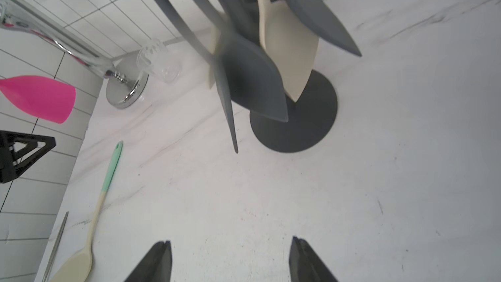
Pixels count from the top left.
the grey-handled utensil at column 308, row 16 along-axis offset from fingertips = 16.4 centimeters.
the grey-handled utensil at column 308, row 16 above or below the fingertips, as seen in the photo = Above.
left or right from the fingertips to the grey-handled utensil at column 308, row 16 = Right.
